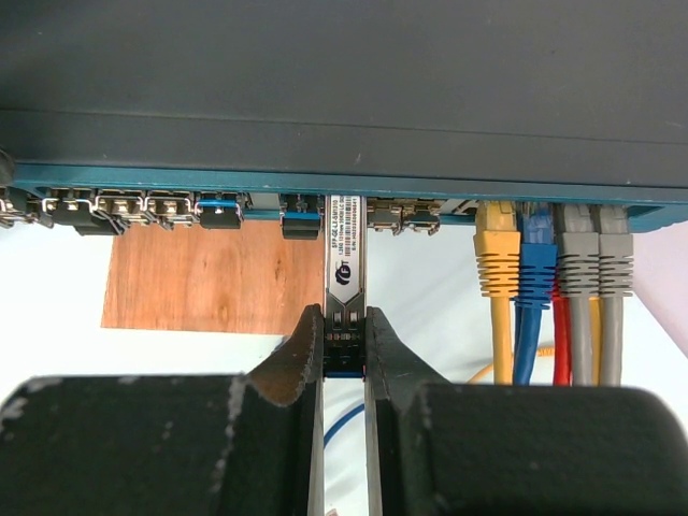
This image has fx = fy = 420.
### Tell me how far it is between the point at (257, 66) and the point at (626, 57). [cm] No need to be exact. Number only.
12

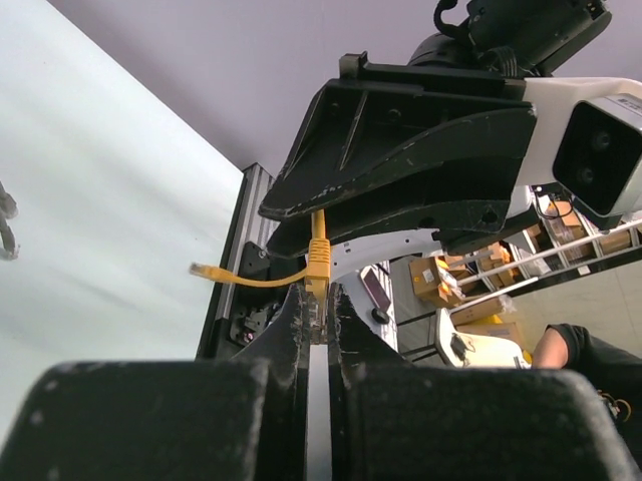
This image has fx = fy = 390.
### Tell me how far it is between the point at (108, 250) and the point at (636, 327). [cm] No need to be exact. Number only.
438

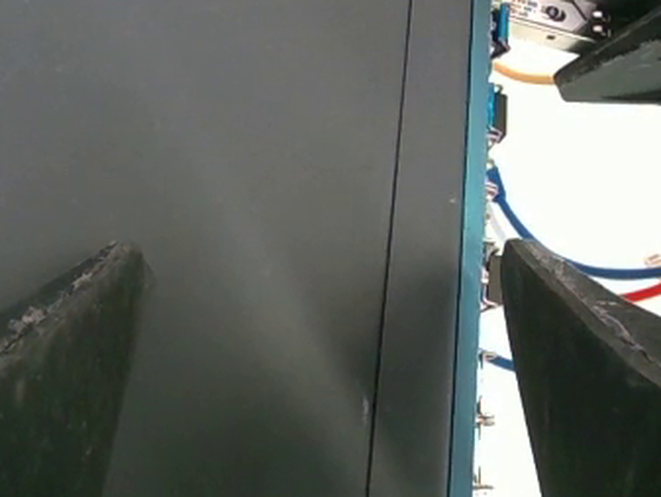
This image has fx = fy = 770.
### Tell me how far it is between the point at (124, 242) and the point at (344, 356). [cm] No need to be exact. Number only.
5

